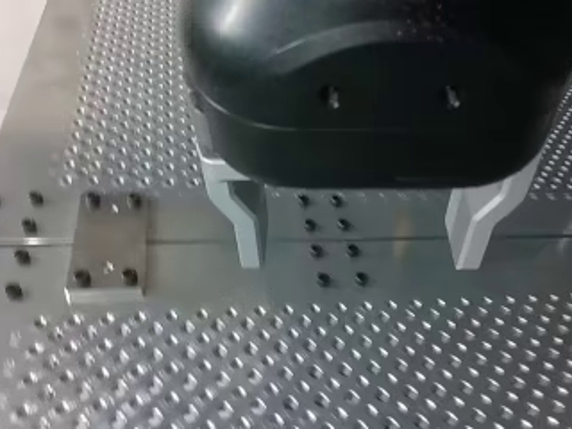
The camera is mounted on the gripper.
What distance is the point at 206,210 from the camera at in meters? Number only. 0.452
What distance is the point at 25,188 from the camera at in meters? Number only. 0.443
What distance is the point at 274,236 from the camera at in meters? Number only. 0.439
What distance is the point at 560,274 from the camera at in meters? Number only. 0.450
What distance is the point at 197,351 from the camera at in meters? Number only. 0.353
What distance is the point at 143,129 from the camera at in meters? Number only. 0.523
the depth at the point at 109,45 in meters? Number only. 0.627
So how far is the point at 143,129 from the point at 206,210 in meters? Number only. 0.124
